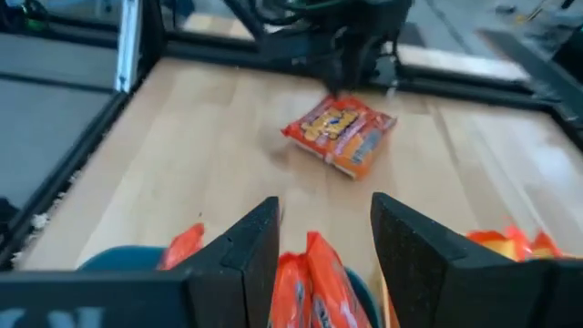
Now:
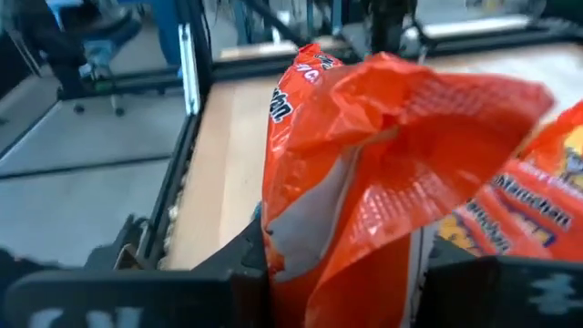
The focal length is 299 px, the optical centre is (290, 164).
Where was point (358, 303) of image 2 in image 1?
out of view
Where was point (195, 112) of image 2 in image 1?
[125, 90]
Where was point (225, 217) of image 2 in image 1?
[98, 237]
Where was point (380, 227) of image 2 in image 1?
moved
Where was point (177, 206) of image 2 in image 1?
[53, 208]
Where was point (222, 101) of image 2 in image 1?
[162, 84]
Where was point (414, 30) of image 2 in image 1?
[391, 58]
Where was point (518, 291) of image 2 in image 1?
on the gripper
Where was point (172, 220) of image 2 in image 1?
[40, 226]
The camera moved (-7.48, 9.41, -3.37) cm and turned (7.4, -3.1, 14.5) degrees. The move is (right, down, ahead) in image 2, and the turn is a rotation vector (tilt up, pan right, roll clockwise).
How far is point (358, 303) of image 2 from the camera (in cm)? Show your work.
In image 1: out of view, so can't triangulate
Depth by eye ≈ 6.1 cm
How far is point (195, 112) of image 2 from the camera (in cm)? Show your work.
In image 1: (125, 90)
Lens distortion: small
Corrected for the turn = (125, 90) rotated by (-7.4, 3.1, -14.5) degrees = (140, 170)
Disparity in y = 170 - 112 = 58 px
Pixels from centre = 170 - 164 = 6 px
Depth = (focal length × move down - pixels from centre × move ahead) / disparity = (299 × 9.41 - 6 × (-3.37)) / 58 = (2813.59 - (-20.22)) / 58 = 2833.81 / 58 = 48.9 cm
